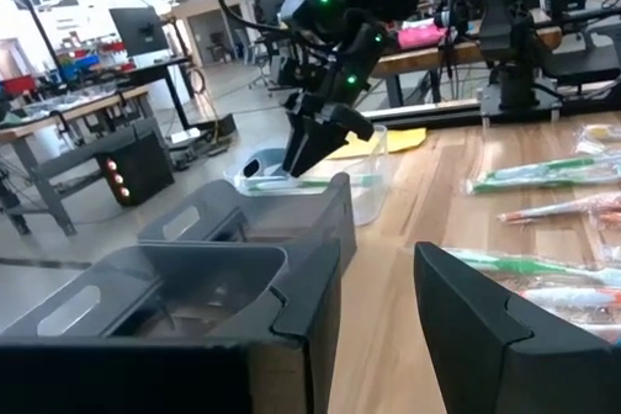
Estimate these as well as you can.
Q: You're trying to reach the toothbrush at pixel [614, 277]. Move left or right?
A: right
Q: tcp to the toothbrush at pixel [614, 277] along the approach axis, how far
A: 0.182 m
